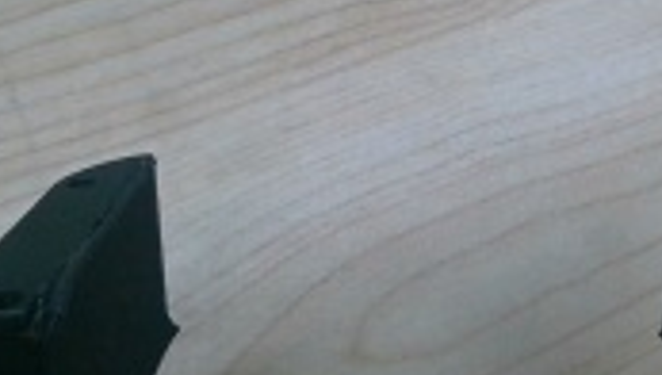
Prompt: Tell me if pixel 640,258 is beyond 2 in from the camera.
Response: Yes

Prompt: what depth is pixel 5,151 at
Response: Approximately 5.3 in

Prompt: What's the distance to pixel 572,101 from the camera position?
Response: Approximately 5.4 in

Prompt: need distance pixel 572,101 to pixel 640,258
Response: Approximately 1.2 in

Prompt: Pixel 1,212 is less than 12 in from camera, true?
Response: Yes

